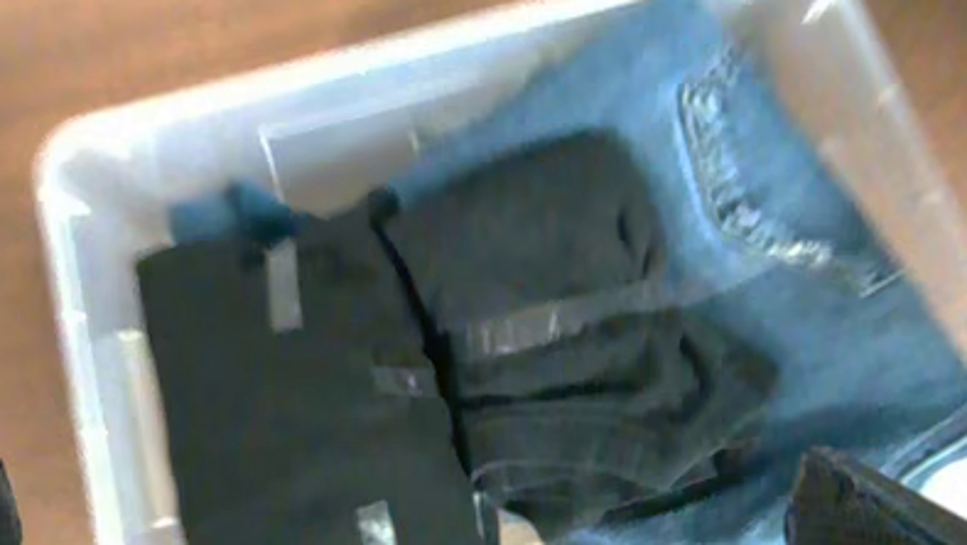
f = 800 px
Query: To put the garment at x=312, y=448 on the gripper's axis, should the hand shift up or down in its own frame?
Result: Down.
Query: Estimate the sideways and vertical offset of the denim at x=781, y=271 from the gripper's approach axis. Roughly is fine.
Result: Right: 16 centimeters / down: 10 centimeters.
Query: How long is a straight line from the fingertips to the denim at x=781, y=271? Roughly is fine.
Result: approx 30 centimeters
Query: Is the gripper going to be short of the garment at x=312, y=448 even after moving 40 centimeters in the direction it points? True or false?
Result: false
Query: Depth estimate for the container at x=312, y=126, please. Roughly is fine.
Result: Approximately 41 centimeters.
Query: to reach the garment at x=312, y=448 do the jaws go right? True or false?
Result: false
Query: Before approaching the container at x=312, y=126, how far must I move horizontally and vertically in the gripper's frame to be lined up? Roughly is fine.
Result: Left: 5 centimeters / down: 7 centimeters.
